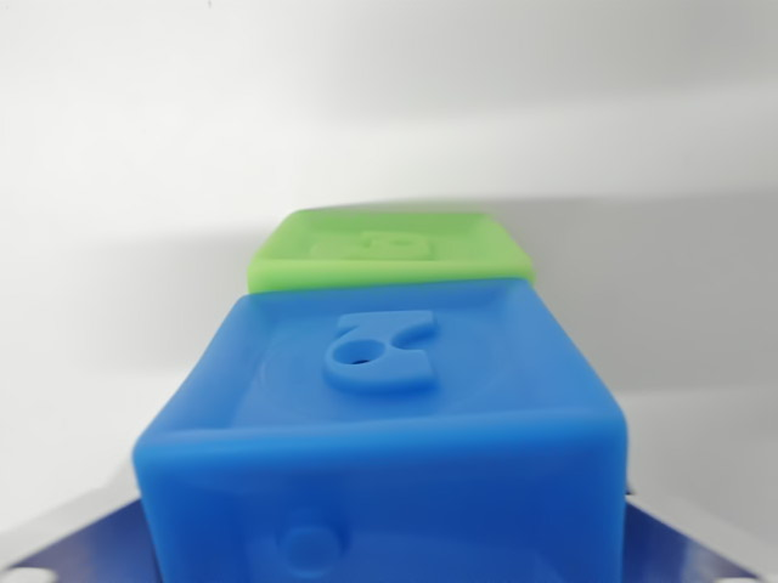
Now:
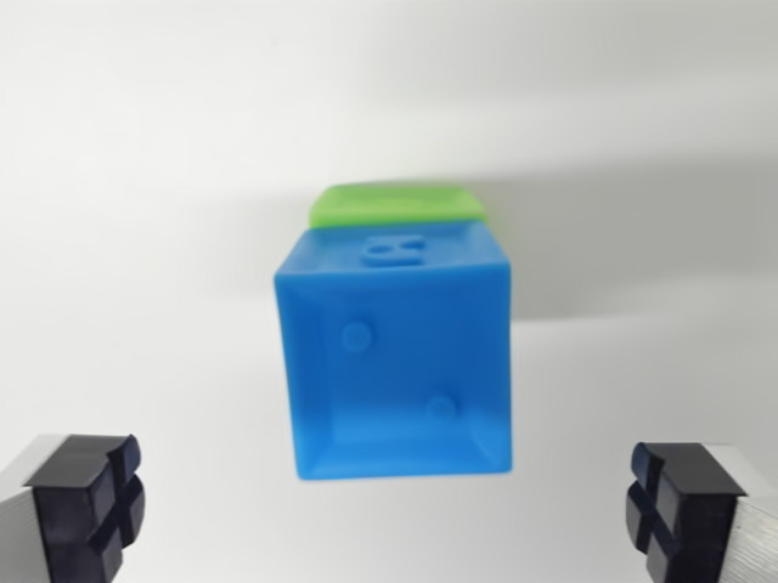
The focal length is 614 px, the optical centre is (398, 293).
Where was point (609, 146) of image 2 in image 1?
[694, 155]
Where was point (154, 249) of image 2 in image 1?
[49, 300]
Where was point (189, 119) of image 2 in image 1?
[88, 117]
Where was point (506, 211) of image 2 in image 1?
[544, 247]
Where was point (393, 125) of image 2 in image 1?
[384, 125]
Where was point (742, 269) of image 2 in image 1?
out of view
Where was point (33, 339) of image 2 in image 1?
out of view
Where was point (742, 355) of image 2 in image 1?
out of view
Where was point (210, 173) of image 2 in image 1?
[123, 193]
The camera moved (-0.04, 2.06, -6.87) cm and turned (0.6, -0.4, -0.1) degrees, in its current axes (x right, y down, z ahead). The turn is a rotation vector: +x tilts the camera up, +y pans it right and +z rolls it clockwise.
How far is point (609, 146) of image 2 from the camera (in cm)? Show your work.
In image 1: (694, 155)
Lens distortion: small
Corrected for the turn = (694, 155) rotated by (-0.6, 0.4, 0.1) degrees = (699, 162)
Parallax in x = 699 - 609 = 90 px
Pixels from centre = 699 - 398 = 301 px
Depth = (focal length * move right - pixels from centre * move ahead) / parallax = (614 * (-0.04) - 301 * (-6.87)) / 90 = (-24.56 - (-2067.87)) / 90 = 2043.31 / 90 = 22.7 cm
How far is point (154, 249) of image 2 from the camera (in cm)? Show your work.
In image 1: (49, 300)
Lens distortion: small
Corrected for the turn = (49, 300) rotated by (-0.6, 0.4, 0.1) degrees = (55, 306)
Parallax in x = 55 - 154 = -99 px
Pixels from centre = 55 - 398 = -343 px
Depth = (focal length * move right - pixels from centre * move ahead) / parallax = (614 * (-0.04) - (-343) * (-6.87)) / (-99) = (-24.56 - 2356.41) / (-99) = -2380.97 / (-99) = 24.1 cm
